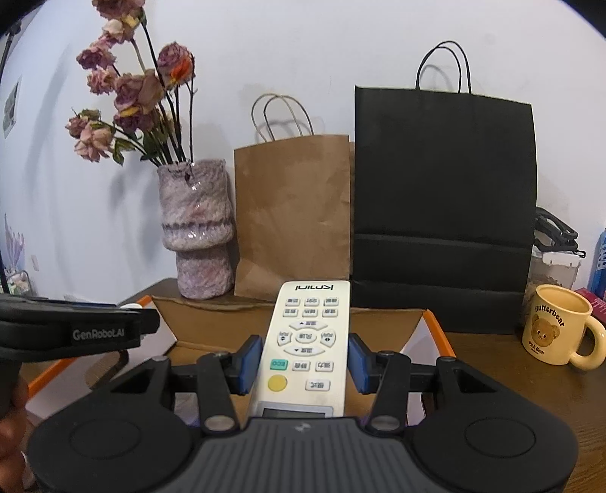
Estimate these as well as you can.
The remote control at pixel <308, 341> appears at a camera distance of 5.4 inches.
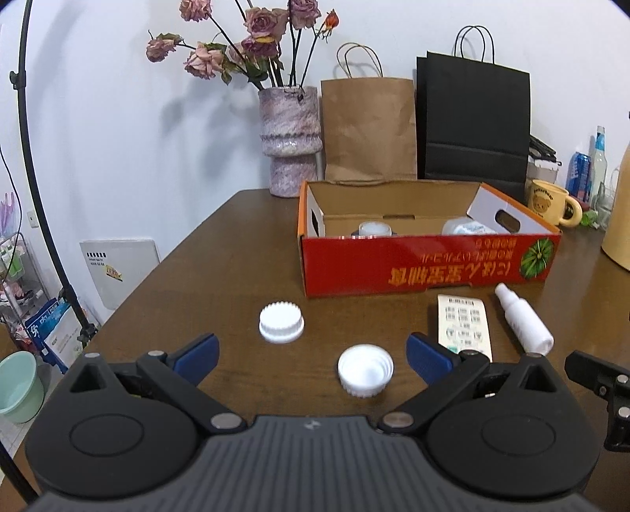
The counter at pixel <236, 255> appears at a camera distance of 16.1 inches.
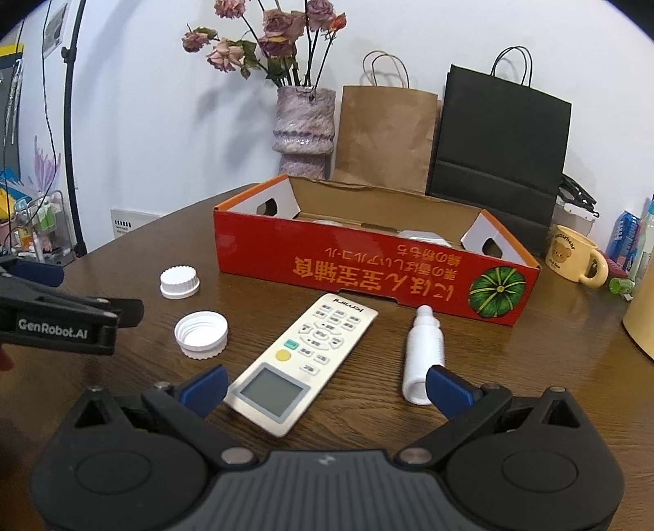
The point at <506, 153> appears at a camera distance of 17.7 inches.
